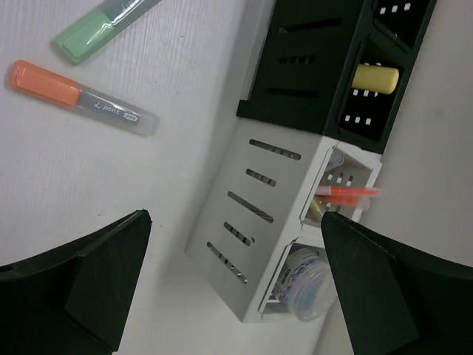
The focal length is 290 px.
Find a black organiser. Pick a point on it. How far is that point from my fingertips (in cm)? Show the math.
Where the fingertips would meet: pixel (234, 217), depth: about 14.9 cm
Black organiser: pixel (319, 40), depth: about 25.2 cm
Ahead = object depth - fingertip depth = 25.2 - 14.9 = 10.3 cm
Right of the fingertips: about 7.5 cm
Down from the fingertips: about -13.9 cm
Distance = sqrt(ahead^2 + right^2 + down^2) = sqrt(10.3^2 + 7.5^2 + (-13.9)^2) = 18.9 cm
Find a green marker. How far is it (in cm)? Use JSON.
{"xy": [114, 15], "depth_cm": 23.4}
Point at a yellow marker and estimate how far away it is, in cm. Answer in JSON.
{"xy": [372, 78], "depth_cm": 27.7}
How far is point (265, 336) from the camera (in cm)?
50.3
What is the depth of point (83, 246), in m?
0.095
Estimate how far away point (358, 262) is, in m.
0.104
